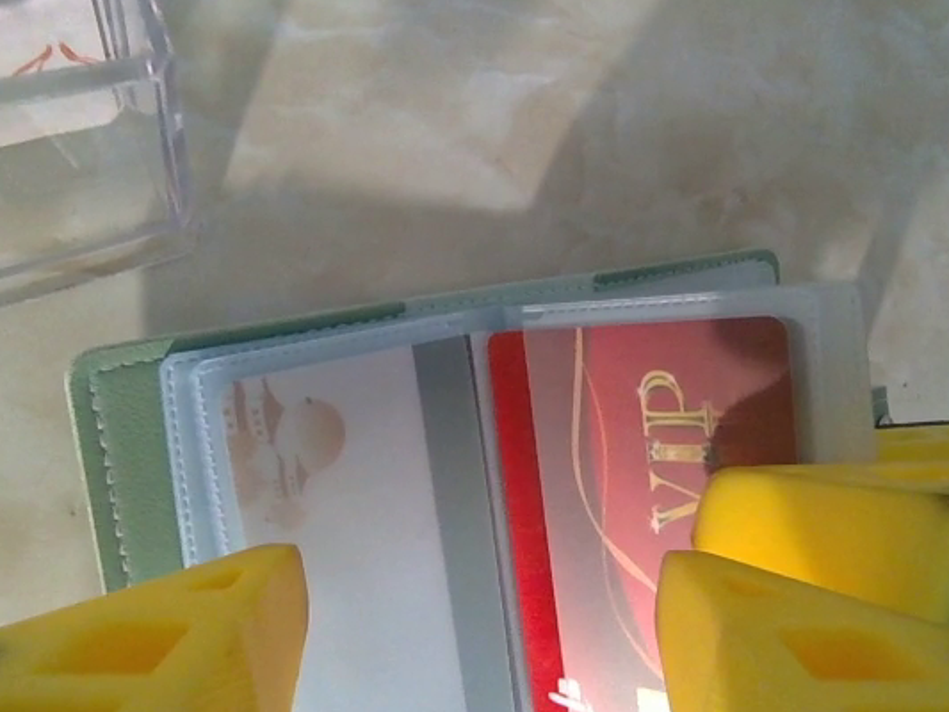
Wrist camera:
[request] If you cut out the red credit card at x=631, y=485 and the pale card at x=319, y=485 and pasted them in a row keeping their left-to-right order, which would be leftmost, the red credit card at x=631, y=485 or the pale card at x=319, y=485?
[reply] the pale card
[request] Which way should the wrist camera pan, right or left, to bring the red credit card at x=631, y=485 to the middle of the image?
[reply] right
